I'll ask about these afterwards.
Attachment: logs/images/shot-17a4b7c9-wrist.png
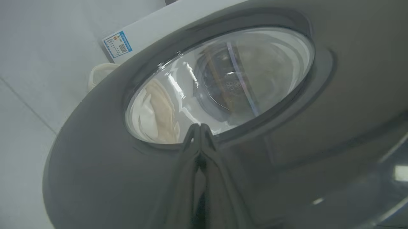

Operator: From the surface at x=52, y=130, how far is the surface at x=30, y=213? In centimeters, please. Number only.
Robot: 24.0
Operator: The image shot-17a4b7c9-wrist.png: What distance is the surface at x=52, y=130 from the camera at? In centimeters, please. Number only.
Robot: 46.7
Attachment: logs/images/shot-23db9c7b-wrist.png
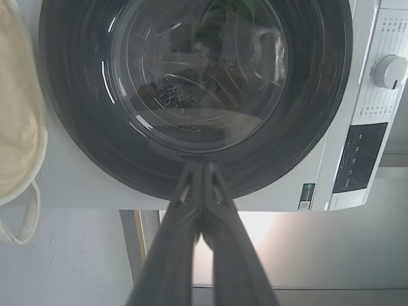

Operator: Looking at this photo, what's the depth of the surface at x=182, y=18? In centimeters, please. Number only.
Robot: 43.0
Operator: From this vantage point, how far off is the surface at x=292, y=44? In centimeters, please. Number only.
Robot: 41.9
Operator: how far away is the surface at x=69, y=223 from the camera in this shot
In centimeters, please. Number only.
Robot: 97.3
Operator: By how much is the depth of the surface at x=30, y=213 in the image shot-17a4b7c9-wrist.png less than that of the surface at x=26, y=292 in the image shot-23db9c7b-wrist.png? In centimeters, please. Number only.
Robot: 35.2
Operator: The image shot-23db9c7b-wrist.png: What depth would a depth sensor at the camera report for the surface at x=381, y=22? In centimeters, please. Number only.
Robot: 39.3
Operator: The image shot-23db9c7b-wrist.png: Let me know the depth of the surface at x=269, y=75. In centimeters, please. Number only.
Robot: 45.3
